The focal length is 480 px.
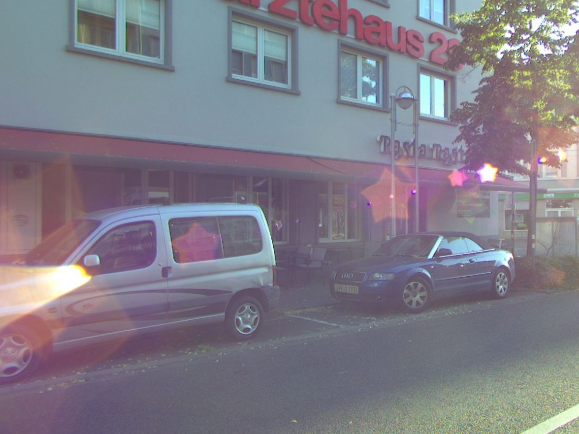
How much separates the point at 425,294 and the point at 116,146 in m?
6.01

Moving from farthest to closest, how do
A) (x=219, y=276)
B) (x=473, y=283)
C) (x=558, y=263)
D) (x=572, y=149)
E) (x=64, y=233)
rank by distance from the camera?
(x=572, y=149), (x=558, y=263), (x=473, y=283), (x=219, y=276), (x=64, y=233)

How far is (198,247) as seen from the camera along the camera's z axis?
22.2ft

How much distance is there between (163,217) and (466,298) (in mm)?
6144

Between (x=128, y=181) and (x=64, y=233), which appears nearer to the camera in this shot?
(x=64, y=233)

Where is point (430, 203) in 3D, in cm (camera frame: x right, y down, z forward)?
(461, -43, 1564)

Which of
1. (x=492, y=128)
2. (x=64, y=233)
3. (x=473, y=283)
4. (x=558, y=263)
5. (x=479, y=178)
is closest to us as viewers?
(x=64, y=233)

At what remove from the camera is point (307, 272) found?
12.7 metres

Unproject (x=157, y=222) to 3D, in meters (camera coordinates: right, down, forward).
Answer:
(-1.56, 0.06, 5.85)

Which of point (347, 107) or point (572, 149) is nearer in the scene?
point (347, 107)

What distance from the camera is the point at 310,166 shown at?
11.0 m

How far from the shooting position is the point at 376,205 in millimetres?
14170

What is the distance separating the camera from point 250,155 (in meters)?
10.8

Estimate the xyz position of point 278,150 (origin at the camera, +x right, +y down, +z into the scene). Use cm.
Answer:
(-26, -159, 1215)

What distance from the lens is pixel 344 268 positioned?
846 centimetres

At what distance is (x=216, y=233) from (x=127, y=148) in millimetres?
3473

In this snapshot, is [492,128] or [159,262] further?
[492,128]

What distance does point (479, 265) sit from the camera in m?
9.42

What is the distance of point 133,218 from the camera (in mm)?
5690

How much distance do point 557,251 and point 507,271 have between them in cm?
330

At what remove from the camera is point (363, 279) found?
26.8 ft

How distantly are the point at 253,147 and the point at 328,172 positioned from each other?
201cm

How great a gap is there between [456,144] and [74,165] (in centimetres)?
1205
